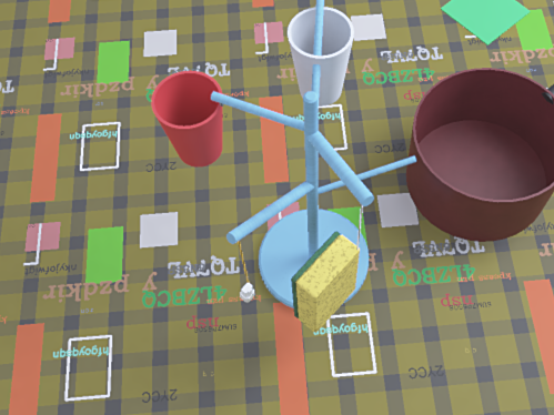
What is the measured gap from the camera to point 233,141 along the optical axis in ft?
3.485

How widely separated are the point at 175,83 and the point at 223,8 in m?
0.468

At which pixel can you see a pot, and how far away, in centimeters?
[496,145], 103.2 centimeters

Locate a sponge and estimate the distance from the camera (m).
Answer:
(325, 281), 0.746 m

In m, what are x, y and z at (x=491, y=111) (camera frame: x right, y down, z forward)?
(0.300, -0.135, 1.029)

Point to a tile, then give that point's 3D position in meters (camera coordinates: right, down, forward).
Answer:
(485, 10), at (0.327, -0.309, 1.151)

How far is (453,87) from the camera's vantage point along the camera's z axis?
0.978 metres

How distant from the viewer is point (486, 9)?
1152 millimetres

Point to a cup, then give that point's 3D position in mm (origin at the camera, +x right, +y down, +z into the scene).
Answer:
[332,42], at (60, -179, 803)

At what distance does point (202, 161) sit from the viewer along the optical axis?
786 millimetres

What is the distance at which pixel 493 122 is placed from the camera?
3.437 feet

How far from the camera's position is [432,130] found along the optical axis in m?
1.047

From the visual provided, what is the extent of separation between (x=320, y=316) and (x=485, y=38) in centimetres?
56.6

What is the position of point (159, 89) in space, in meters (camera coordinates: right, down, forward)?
(-0.116, -0.117, 0.741)

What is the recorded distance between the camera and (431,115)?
1007mm

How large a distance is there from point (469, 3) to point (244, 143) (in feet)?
1.407

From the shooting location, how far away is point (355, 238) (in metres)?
0.965
